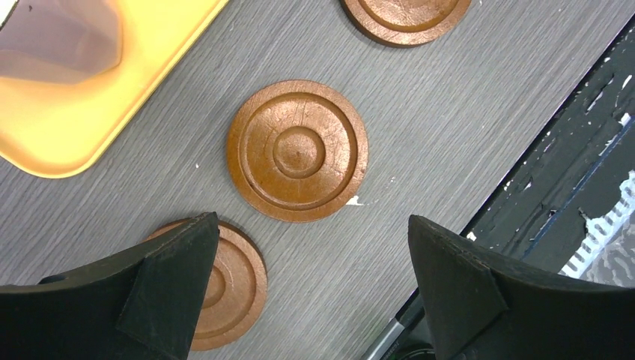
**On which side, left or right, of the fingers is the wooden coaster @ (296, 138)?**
left

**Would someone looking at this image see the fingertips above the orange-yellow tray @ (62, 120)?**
no

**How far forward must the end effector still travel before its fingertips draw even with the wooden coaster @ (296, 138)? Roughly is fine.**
11 cm

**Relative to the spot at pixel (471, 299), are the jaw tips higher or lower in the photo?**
higher

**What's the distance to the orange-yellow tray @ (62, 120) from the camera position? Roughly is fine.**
23 cm

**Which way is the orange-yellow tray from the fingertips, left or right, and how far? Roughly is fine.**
left by 18 cm

